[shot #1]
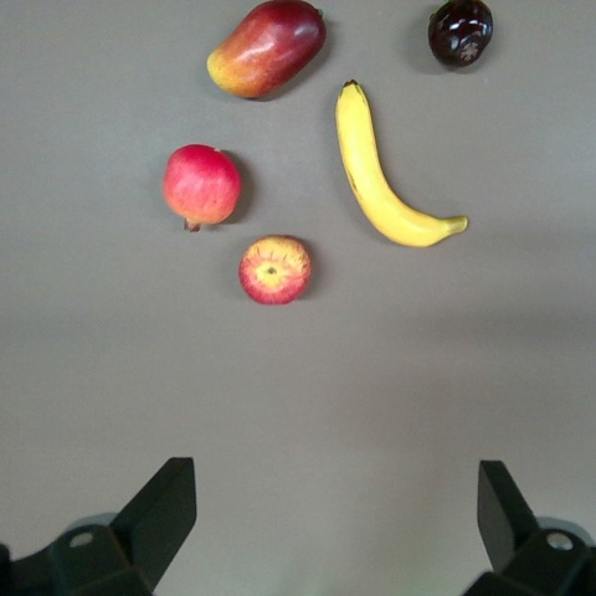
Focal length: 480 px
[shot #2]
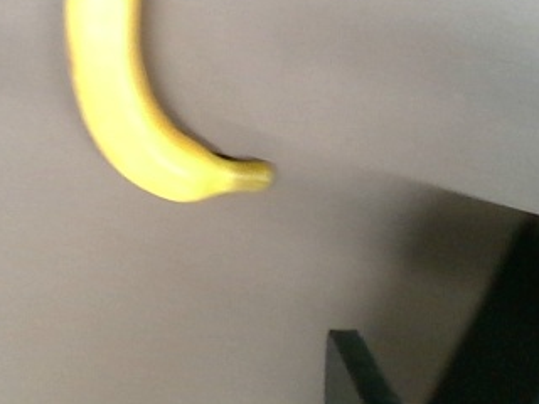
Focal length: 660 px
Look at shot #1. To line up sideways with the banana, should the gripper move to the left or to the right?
right
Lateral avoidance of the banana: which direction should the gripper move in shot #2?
right
